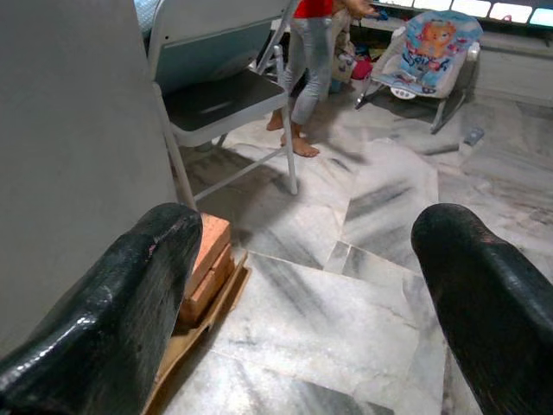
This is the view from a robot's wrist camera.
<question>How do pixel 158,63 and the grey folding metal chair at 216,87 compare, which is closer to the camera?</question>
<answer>pixel 158,63</answer>
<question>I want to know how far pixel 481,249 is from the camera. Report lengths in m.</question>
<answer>0.074 m</answer>
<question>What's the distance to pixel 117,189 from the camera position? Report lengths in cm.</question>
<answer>54.3 cm</answer>
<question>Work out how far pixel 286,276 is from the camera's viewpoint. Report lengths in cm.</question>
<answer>98.6 cm</answer>
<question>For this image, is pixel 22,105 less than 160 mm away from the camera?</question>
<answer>no</answer>
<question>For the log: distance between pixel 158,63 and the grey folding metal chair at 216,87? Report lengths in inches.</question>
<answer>9.6 in</answer>
